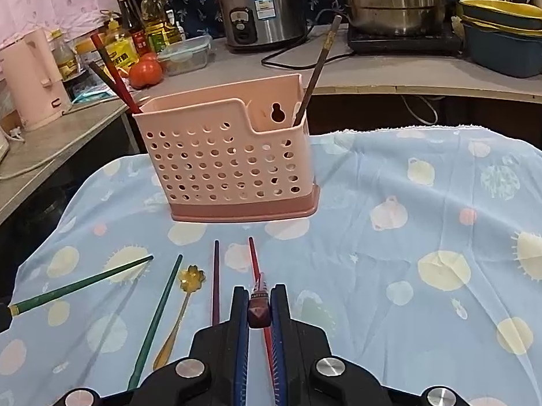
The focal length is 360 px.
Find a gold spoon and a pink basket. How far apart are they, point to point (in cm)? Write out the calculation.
Gold spoon: at (193, 277), depth ~ 34.6 cm
Pink basket: at (224, 154), depth ~ 36.8 cm
Gap across the image ~ 12.7 cm
Depth gap = 36.8 - 34.6 = 2.2 cm
Total distance = sqrt(gap across the image**2 + depth gap**2) = sqrt(12.7**2 + 2.2**2) = 12.9 cm
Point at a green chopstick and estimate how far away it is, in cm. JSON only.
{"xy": [150, 334], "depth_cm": 30.7}
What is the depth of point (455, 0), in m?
0.77
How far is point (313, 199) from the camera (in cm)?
40.0
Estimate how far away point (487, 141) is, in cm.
39.1
